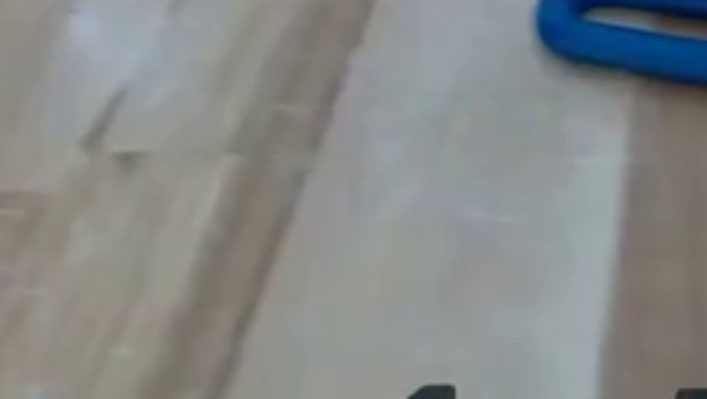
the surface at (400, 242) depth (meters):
0.176
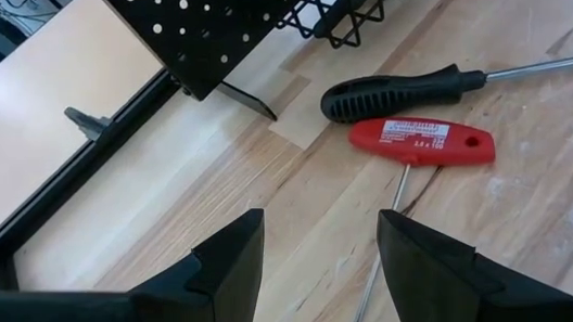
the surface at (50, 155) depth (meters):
0.396
